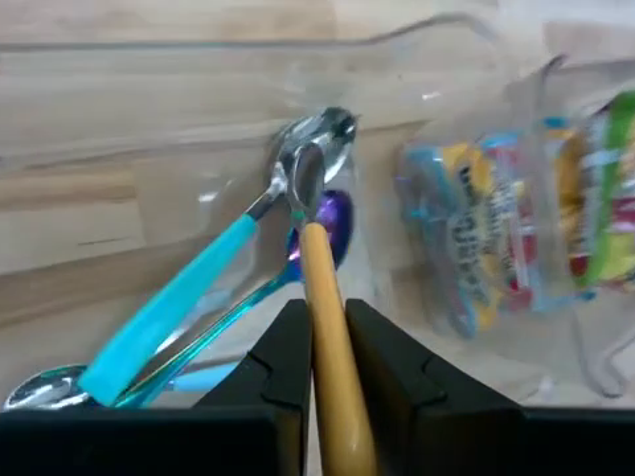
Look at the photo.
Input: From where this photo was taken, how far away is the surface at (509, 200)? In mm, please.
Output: 255mm
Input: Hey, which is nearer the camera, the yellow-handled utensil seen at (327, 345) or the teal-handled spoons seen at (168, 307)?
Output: the yellow-handled utensil
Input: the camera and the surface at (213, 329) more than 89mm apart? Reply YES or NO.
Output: YES
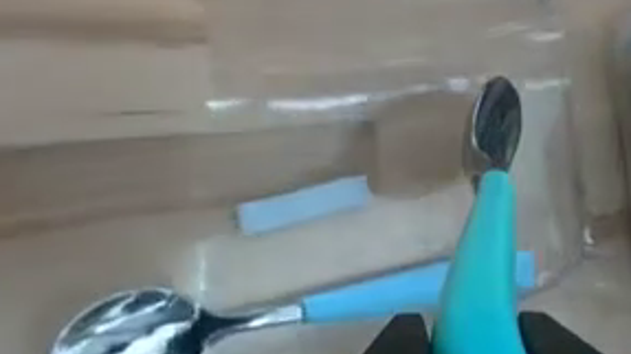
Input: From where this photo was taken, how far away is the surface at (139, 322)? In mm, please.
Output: 190mm
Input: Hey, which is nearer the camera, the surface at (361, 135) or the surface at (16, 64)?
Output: the surface at (16, 64)
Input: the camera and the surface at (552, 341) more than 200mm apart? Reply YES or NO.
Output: NO
